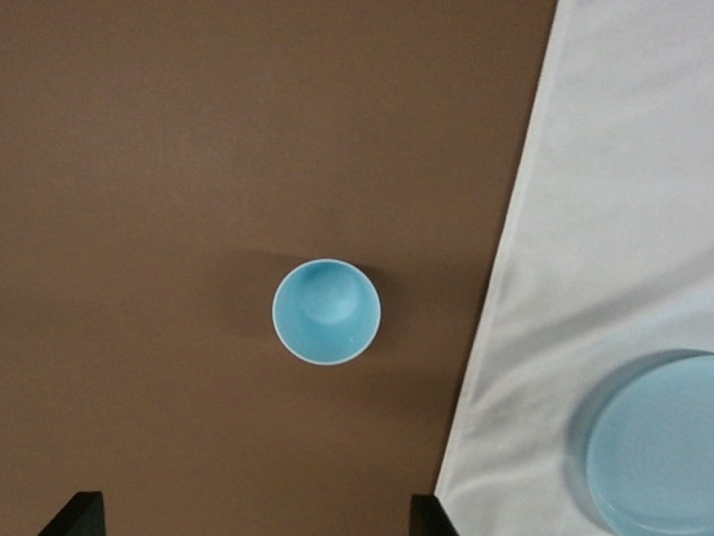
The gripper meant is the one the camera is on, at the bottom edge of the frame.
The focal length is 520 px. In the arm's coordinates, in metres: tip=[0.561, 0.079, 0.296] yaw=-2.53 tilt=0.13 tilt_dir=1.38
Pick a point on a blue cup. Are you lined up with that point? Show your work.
Blue cup: at (324, 312)
Where the gripper would land: (303, 355)
Error right in the picture ≈ 0.015 m
Error up in the picture ≈ 0.025 m
Picture right, in the arm's axes = (cos(yaw), sin(yaw)) = (cos(-2.53), sin(-2.53)) = (-0.819, -0.574)
Picture up, in the arm's axes = (-sin(yaw), cos(yaw)) = (0.574, -0.819)
Move = error right × picture right + error up × picture up = 0.015 × (-0.819, -0.574) + 0.025 × (0.574, -0.819) = (0.002, -0.029) m
Target = tip + move = (0.561, 0.079) + (0.002, -0.029) = (0.563, 0.050) m
Length of the move = √(0.002² + (-0.029)²) = 0.029 m
Lined up (within 0.02 m)? 0.029 ≥ 0.02, so no
